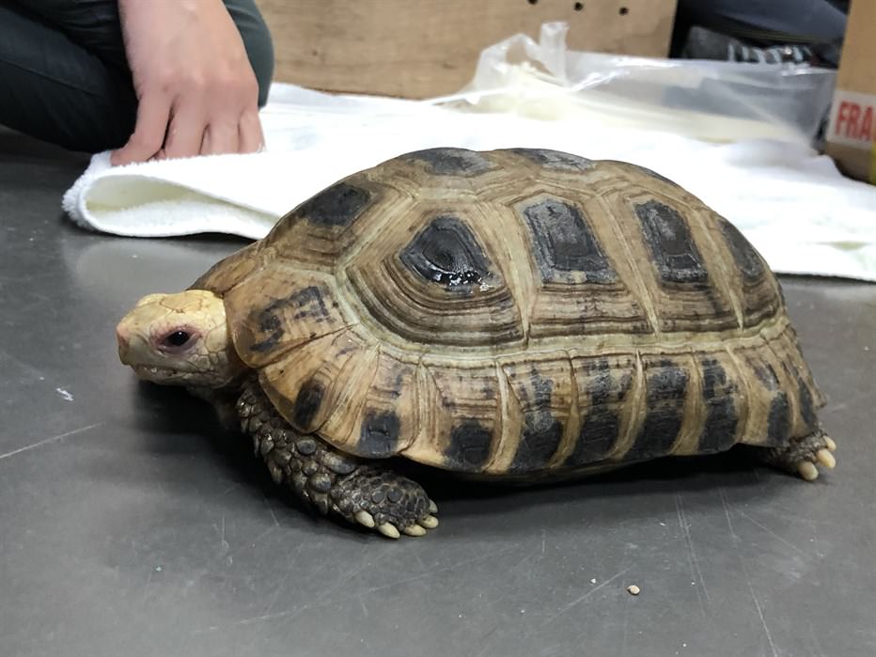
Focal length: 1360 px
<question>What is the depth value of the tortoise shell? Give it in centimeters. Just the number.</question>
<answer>58.7</answer>
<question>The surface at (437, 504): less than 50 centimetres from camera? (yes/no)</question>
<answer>no</answer>
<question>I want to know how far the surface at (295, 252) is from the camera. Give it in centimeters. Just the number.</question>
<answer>61.5</answer>
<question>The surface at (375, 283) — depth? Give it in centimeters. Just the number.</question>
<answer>59.0</answer>
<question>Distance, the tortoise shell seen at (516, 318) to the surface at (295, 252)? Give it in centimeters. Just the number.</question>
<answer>10.7</answer>
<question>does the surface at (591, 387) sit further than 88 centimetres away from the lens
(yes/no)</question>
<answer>no</answer>
